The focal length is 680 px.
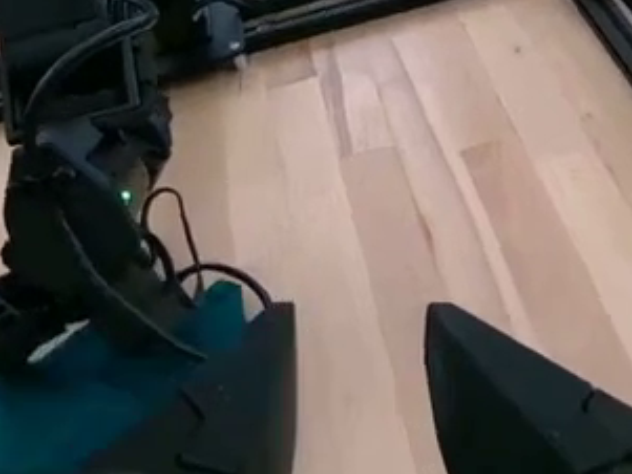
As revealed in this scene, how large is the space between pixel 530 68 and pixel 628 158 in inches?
4.81

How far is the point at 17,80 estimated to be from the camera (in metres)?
0.35

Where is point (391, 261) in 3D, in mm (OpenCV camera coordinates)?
(54, 17, 488)

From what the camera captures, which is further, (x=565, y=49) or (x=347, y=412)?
(x=565, y=49)

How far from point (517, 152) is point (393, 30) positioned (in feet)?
0.62

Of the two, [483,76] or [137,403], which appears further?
[483,76]

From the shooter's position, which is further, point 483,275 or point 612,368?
point 483,275

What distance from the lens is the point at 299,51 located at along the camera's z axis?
649mm

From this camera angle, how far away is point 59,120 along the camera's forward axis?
340 mm

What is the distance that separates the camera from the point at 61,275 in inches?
14.20

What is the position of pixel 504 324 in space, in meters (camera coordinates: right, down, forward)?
(0.122, 0.056, 0.443)

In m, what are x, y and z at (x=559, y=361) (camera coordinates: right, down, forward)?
(0.149, 0.076, 0.422)

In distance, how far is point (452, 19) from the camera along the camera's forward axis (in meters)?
0.63

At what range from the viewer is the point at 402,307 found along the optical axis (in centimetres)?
46.4

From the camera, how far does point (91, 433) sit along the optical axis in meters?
0.44

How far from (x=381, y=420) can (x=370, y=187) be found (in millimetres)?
187

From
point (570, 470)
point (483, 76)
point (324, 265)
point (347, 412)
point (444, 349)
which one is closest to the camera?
point (570, 470)

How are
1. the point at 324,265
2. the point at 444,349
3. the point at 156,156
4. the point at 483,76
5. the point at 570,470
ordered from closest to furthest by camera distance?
the point at 570,470 → the point at 444,349 → the point at 156,156 → the point at 324,265 → the point at 483,76

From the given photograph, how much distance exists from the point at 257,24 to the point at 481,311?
14.64 inches

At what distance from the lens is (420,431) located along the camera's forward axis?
0.41m

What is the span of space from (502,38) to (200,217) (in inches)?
12.11

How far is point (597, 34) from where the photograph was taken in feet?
1.89

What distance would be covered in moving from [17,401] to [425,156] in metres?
0.35
